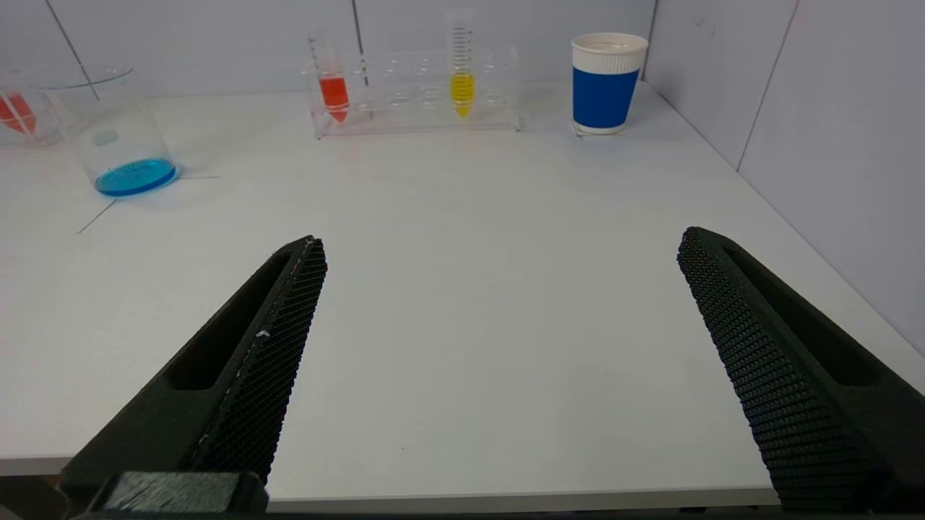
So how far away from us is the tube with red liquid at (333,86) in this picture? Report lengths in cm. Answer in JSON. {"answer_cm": 52.3}
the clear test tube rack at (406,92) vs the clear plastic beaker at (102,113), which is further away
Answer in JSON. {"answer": "clear test tube rack"}
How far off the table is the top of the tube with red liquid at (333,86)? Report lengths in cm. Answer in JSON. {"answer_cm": 8.1}
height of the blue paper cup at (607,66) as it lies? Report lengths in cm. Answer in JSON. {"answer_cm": 9.0}
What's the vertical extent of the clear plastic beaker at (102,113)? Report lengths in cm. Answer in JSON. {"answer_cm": 10.4}
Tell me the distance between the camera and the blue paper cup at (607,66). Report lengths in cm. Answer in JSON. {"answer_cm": 46.6}
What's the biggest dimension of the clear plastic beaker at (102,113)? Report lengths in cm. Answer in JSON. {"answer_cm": 12.9}
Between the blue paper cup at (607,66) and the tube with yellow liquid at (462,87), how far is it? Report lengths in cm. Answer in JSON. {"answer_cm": 15.3}
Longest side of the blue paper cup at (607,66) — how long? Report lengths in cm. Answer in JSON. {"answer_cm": 10.8}
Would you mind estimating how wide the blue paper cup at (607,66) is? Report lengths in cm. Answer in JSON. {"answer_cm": 6.3}
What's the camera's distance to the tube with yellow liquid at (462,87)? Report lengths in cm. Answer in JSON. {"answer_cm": 51.7}
